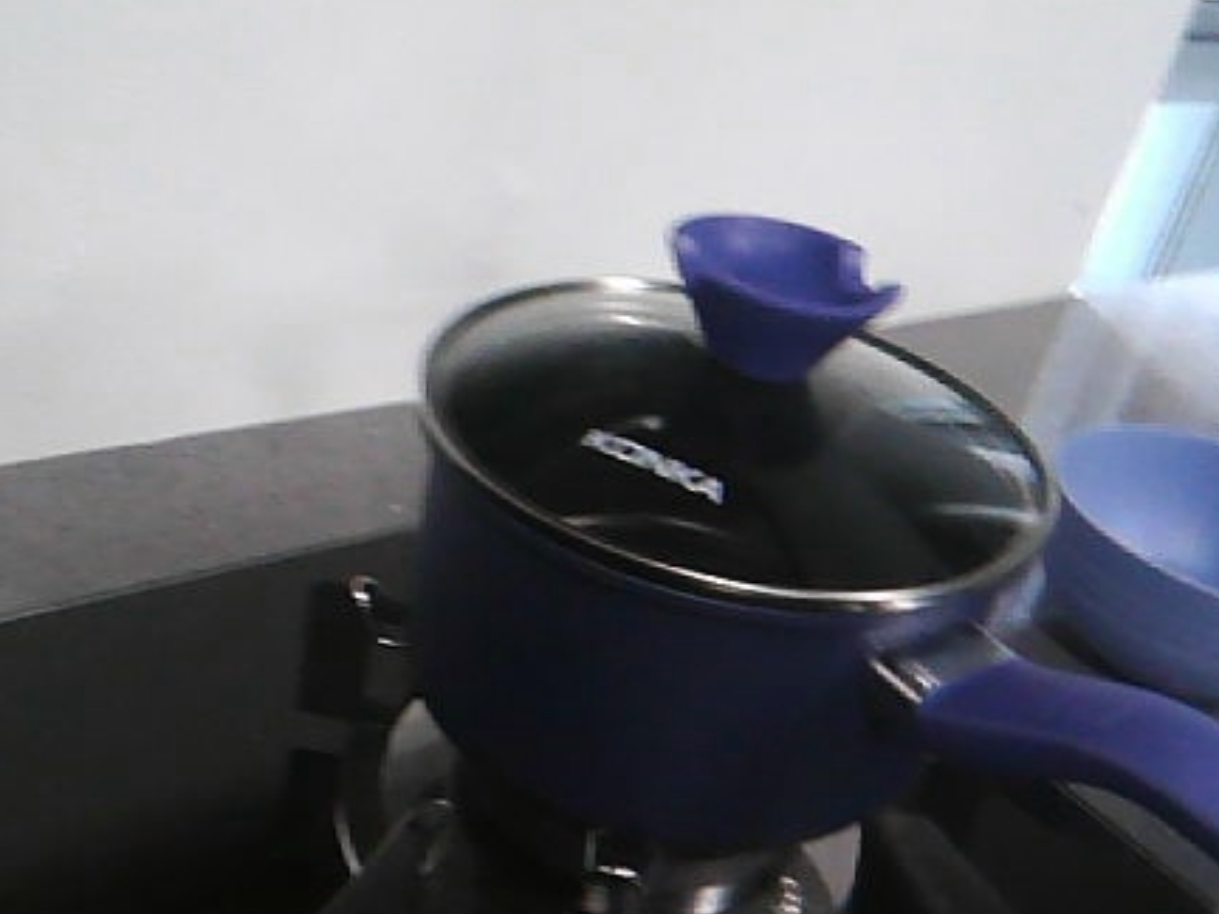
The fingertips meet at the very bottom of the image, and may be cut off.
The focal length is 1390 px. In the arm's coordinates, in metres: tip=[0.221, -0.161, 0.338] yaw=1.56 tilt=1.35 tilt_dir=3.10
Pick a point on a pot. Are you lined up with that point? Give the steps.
Pot: pixel (723, 531)
Going straight down, the gripper lands: below the image
Gap right in the image ≈ 0.026 m
Gap up in the image ≈ 0.173 m
Image right, in the arm's axes = (cos(yaw), sin(yaw)) = (cos(1.56), sin(1.56)) = (0.011, 1.000)
Image up, in the arm's axes = (-sin(yaw), cos(yaw)) = (-1.000, 0.011)
Move = gap right · image right + gap up · image up = 0.026 · (0.011, 1.000) + 0.173 · (-1.000, 0.011) = (-0.173, 0.028) m
Goal = tip + move = (0.221, -0.161) + (-0.173, 0.028) = (0.048, -0.133) m
Length of the move = √((-0.173)² + 0.028²) = 0.175 m
Lined up (within 0.02 m)? 0.175 ≥ 0.02, so no
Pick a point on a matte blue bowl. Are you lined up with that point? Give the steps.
Matte blue bowl: pixel (1200, 602)
Going straight down, the gripper lands: below the image
Gap right in the image ≈ 0.235 m
Gap up in the image ≈ 0.339 m
Image right, in the arm's axes = (cos(yaw), sin(yaw)) = (cos(1.56), sin(1.56)) = (0.011, 1.000)
Image up, in the arm's axes = (-sin(yaw), cos(yaw)) = (-1.000, 0.011)
Move = gap right · image right + gap up · image up = 0.235 · (0.011, 1.000) + 0.339 · (-1.000, 0.011) = (-0.336, 0.239) m
Goal = tip + move = (0.221, -0.161) + (-0.336, 0.239) = (-0.115, 0.078) m
Length of the move = √((-0.336)² + 0.239²) = 0.412 m
Lined up (within 0.02 m)? 0.412 ≥ 0.02, so no
